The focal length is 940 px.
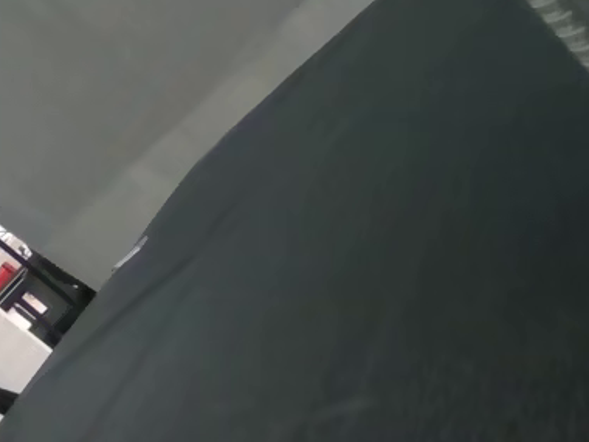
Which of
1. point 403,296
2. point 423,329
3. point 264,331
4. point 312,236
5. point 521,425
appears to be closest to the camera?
point 521,425

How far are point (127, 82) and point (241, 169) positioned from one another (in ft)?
4.62

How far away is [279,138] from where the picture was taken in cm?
65.7

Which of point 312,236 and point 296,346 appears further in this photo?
point 312,236

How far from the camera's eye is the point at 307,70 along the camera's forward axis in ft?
2.64

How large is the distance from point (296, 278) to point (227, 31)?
1.57 metres

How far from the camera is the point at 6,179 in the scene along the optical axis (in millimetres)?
2343

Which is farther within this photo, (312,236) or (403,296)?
(312,236)

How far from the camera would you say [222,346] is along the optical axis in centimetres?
38.2

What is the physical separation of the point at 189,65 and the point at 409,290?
1.74m

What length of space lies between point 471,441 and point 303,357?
0.12m

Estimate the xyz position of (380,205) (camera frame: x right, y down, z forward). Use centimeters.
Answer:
(3.2, -0.6, 35.2)

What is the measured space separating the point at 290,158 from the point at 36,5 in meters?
1.58

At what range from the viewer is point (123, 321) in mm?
611

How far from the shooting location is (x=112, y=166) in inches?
86.63

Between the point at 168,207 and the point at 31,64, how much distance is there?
1354 mm

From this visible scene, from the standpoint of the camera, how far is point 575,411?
0.546ft

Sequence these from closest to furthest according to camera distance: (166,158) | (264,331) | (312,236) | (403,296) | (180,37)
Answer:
(403,296) → (264,331) → (312,236) → (180,37) → (166,158)

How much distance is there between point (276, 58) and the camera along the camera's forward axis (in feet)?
6.16

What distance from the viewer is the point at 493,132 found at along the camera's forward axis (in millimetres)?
312

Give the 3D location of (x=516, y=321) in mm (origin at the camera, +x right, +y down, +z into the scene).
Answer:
(49, 22, 207)

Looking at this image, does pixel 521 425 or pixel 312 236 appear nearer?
pixel 521 425

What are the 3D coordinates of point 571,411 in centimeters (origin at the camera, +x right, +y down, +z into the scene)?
(4.9, 3.4, 16.8)
